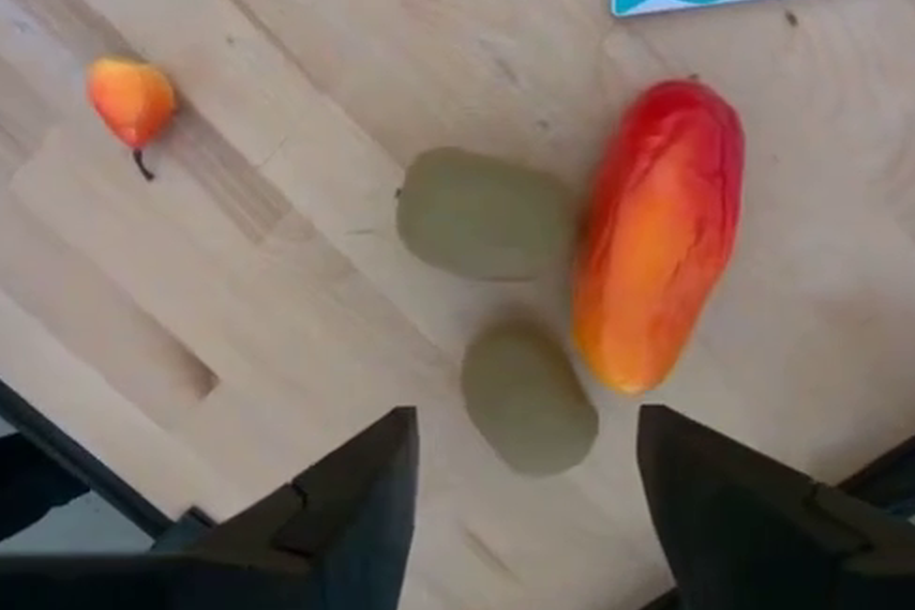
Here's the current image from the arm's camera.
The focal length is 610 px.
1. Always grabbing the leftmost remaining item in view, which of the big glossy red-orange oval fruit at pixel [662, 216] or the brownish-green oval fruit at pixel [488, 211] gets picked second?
the big glossy red-orange oval fruit
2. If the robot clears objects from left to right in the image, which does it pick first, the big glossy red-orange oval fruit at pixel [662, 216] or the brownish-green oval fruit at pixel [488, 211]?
the brownish-green oval fruit
